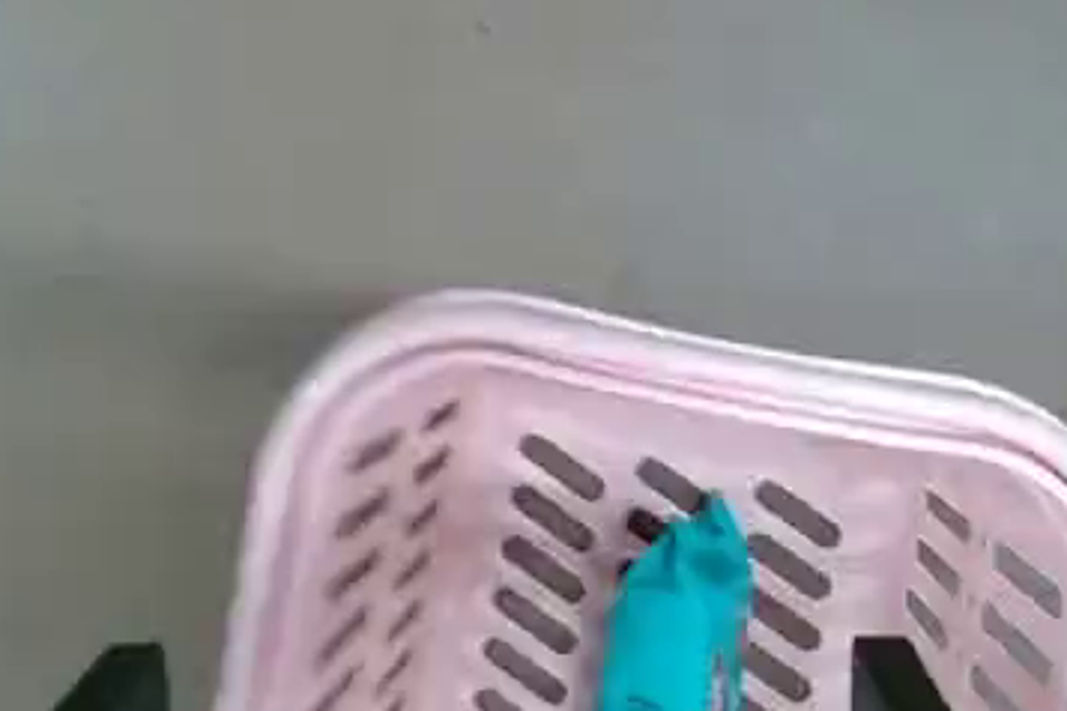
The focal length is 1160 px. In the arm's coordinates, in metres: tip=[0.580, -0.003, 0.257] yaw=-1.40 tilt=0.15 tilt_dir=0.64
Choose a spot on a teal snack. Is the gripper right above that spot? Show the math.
Teal snack: pixel (659, 709)
Spot straight below the gripper: (611, 409)
Offset right in the picture ≈ 0.016 m
Offset up in the picture ≈ -0.085 m
Picture right, in the arm's axes = (cos(yaw), sin(yaw)) = (cos(-1.40), sin(-1.40)) = (0.170, -0.985)
Picture up, in the arm's axes = (-sin(yaw), cos(yaw)) = (0.985, 0.170)
Move = offset right * picture right + offset up * picture up = 0.016 * (0.170, -0.985) + (-0.085) * (0.985, 0.170) = (-0.081, -0.030) m
Target = tip + move = (0.580, -0.003) + (-0.081, -0.030) = (0.499, -0.033) m
Length of the move = sqrt((-0.081)^2 + (-0.030)^2) = 0.086 m
Lined up (within 0.02 m)? 0.086 >= 0.02, so no
